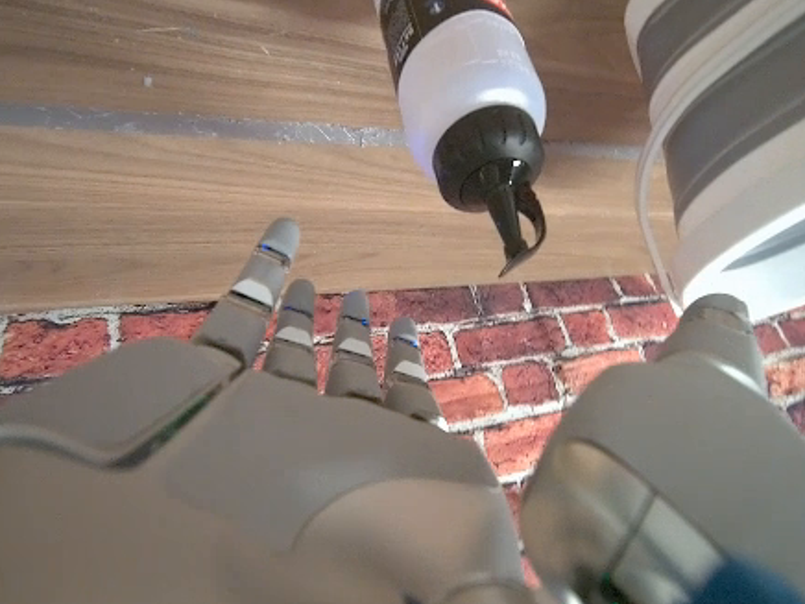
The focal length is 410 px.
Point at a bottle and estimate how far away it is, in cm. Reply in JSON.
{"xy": [464, 74], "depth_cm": 15.5}
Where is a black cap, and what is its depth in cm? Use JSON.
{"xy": [488, 154], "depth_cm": 15.3}
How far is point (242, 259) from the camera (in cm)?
45.2
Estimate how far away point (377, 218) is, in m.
0.444
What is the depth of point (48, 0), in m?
0.221
